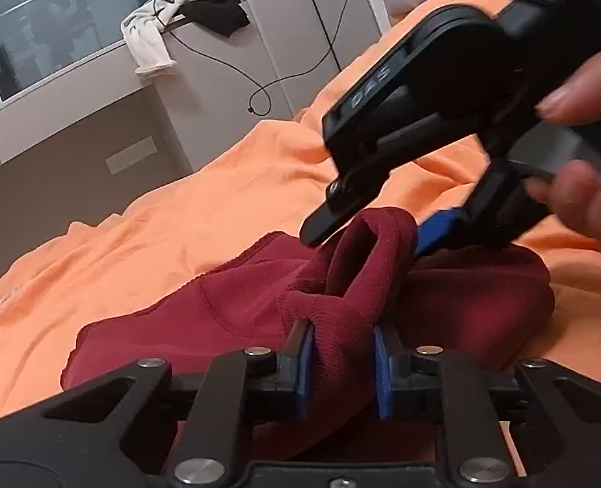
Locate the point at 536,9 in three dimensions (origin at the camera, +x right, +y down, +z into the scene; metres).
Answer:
(0.089, -0.091, 0.156)

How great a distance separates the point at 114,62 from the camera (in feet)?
5.489

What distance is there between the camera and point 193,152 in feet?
6.118

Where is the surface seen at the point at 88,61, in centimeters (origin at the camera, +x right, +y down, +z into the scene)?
(-81.8, -67.3, 162.9)

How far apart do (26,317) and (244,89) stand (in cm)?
150.9

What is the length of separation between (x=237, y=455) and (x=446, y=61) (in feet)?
0.544

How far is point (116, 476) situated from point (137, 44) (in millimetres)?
1860

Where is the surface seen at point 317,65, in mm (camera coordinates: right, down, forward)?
(60, -749, 1964)

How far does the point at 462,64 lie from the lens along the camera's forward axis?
0.178m

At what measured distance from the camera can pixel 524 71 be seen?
0.173 metres

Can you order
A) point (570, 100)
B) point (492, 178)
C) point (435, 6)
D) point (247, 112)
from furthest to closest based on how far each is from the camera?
1. point (247, 112)
2. point (435, 6)
3. point (492, 178)
4. point (570, 100)

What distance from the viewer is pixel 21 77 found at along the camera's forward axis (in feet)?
7.230

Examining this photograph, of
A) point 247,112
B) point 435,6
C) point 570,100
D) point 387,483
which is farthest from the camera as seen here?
point 247,112

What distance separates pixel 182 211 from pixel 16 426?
592 mm

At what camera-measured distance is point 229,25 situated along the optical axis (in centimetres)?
176.5

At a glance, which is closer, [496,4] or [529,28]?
[529,28]

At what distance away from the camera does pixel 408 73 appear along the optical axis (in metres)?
0.186

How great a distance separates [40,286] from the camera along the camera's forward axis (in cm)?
60.3

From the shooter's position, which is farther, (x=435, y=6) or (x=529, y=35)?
(x=435, y=6)

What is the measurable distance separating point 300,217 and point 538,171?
1.016 ft

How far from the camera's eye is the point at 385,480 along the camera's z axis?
6.3 centimetres

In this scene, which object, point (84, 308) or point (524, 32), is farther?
point (84, 308)
